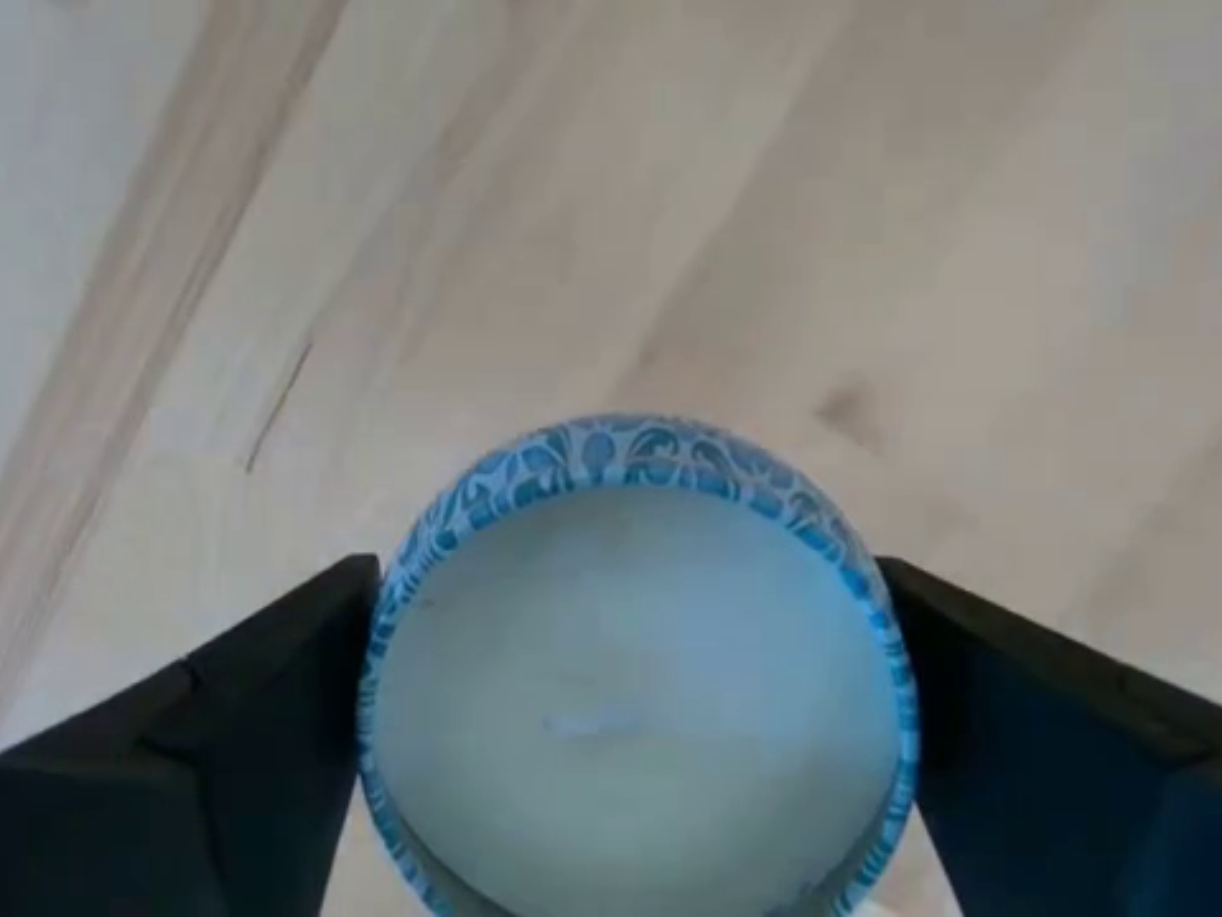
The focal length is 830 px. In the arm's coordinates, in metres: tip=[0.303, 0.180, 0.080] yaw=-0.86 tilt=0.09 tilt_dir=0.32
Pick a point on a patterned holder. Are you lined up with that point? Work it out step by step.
Patterned holder: at (617, 449)
Where the gripper would land: (632, 595)
Error right in the image ≈ -0.005 m
Error up in the image ≈ 0.026 m
Image right, in the arm's axes = (cos(yaw), sin(yaw)) = (cos(-0.86), sin(-0.86)) = (0.652, -0.758)
Image up, in the arm's axes = (-sin(yaw), cos(yaw)) = (0.758, 0.652)
Move = error right × image right + error up × image up = -0.005 × (0.652, -0.758) + 0.026 × (0.758, 0.652) = (0.016, 0.021) m
Target = tip + move = (0.303, 0.180) + (0.016, 0.021) = (0.319, 0.201) m
Distance to move = √(0.016² + 0.021²) = 0.026 m
Lined up (within 0.02 m)? 0.026 ≥ 0.02, so no
